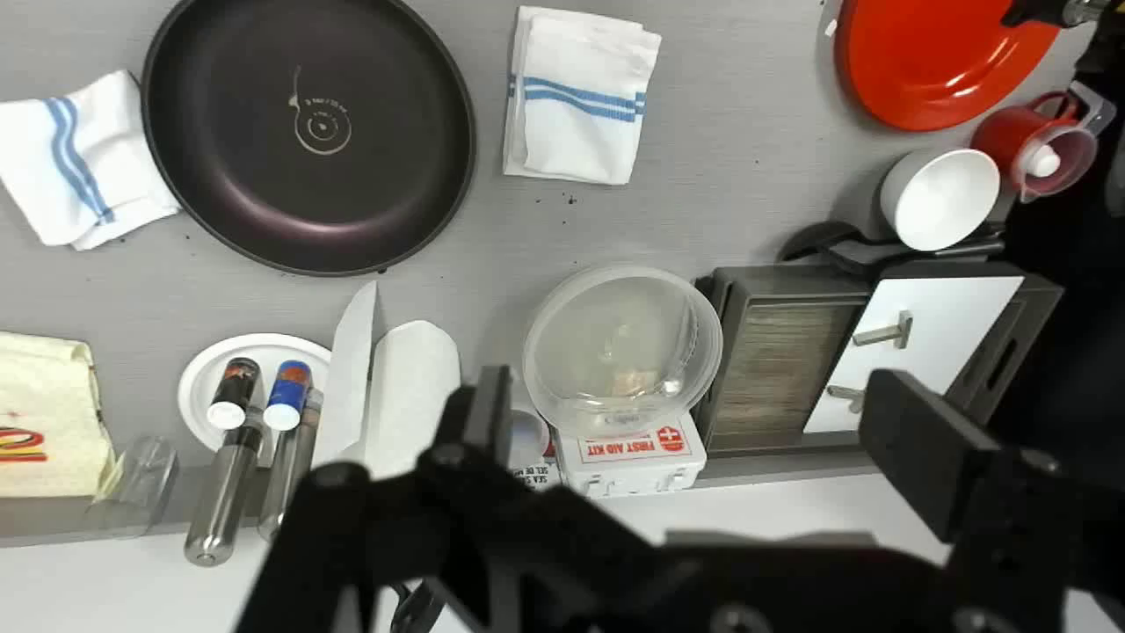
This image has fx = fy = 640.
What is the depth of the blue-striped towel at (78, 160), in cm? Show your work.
Real size ~ 15.0 cm
Edge pixels: (56, 97), (106, 241)
Apparent size = sqrt((106 - 56)**2 + (241 - 97)**2) = 152 px
Distance = focal length * real size / apparent size = 640 * 15.0 / 152 = 63.2 cm
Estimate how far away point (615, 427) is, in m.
0.89
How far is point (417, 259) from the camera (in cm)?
78.5
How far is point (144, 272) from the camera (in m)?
0.74
